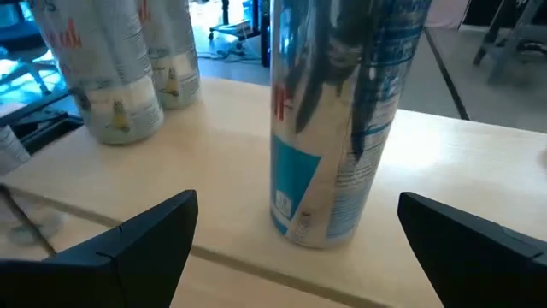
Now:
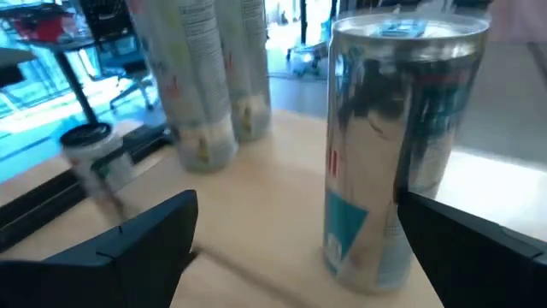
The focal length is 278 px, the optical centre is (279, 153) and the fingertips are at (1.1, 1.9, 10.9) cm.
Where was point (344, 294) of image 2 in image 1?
[297, 252]
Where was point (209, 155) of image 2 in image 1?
[129, 122]
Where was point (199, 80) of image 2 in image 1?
[104, 27]
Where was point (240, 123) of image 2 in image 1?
[164, 87]
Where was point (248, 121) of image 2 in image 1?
[173, 85]
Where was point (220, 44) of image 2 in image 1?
out of view
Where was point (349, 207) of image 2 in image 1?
[299, 155]
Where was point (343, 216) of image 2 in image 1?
[291, 167]
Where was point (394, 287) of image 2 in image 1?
[345, 237]
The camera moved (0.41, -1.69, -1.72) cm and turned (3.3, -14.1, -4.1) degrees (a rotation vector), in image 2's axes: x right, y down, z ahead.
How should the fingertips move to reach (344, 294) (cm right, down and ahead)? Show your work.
In image 1: (297, 252)
Lens distortion: small
With the camera's turn undone = (297, 252) rotated by (-3.3, 14.1, 4.1) degrees = (361, 279)
Shift in x = 361 - 344 = 17 px
Pixels from centre = 361 - 279 = 82 px
Depth = (focal length × move right - pixels from centre × move ahead) / shift = (278 × 0.41 - 82 × (-1.72)) / 17 = (113.98 - (-141.04)) / 17 = 255.02 / 17 = 15.0 cm
Right of the camera = (x - centre x) × depth / focal length = (344 - 279) × 15.0 / 278 = 3.5 cm
Down from the camera = (y - centre y) × depth / focal length = (294 - 153) × 15.0 / 278 = 7.6 cm
Offset = (right, down, depth) - fingertips = (3.5, 7.6, 15.0) - (1.1, 1.9, 10.9) = (2.4, 5.7, 4.1) cm
Between the fingers? no
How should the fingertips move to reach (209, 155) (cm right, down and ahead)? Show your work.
In image 1: (129, 122)
Lens distortion: small
With the camera's turn undone = (129, 122) rotated by (-3.3, 14.1, 4.1) degrees = (211, 133)
Shift in y = 133 - 155 = -22 px
Pixels from centre = 133 - 153 = -20 px
Depth = (focal length × move down - pixels from centre × move ahead) / shift = (278 × (-1.69) - (-20) × (-1.72)) / (-22) = (-469.82 - 34.4) / (-22) = -504.22 / (-22) = 22.9 cm
Right of the camera = (x - centre x) × depth / focal length = (209 - 279) × 22.9 / 278 = -5.8 cm
Down from the camera = (y - centre y) × depth / focal length = (155 - 153) × 22.9 / 278 = 0.2 cm
Offset = (right, down, depth) - fingertips = (-5.8, 0.2, 22.9) - (1.1, 1.9, 10.9) = (-6.9, -1.7, 12.0) cm
Between the fingers? no
